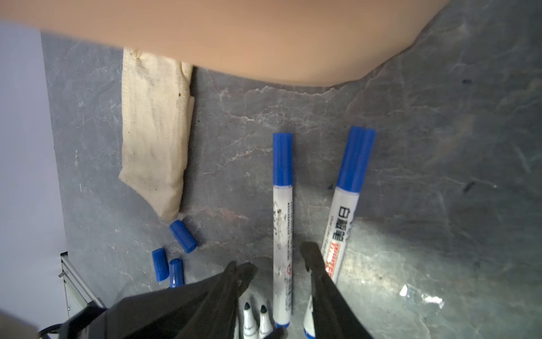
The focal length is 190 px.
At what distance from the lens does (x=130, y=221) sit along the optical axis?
0.935ft

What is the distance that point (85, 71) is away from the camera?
312 mm

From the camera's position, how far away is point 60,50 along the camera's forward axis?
36.2cm

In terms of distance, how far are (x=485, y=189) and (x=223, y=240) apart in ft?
0.608

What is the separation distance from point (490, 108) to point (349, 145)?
60 mm

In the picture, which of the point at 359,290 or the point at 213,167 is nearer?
the point at 359,290

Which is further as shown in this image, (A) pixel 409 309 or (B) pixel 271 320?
(B) pixel 271 320

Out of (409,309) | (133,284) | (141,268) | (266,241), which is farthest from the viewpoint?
(133,284)

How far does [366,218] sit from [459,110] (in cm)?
6.8

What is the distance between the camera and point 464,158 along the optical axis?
91 mm

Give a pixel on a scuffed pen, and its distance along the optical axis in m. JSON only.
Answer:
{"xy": [282, 235], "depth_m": 0.133}

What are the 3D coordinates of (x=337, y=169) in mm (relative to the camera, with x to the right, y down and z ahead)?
(40, 4, 122)

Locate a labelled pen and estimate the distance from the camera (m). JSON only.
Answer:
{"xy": [342, 216], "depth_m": 0.110}

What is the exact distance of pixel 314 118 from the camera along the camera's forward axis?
0.412 ft

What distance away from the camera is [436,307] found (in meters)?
0.103

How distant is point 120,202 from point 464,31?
0.403 meters

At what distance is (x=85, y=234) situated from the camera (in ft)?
1.326

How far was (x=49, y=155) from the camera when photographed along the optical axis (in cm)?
46.4

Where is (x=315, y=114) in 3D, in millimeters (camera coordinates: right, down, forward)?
(27, -30, 125)
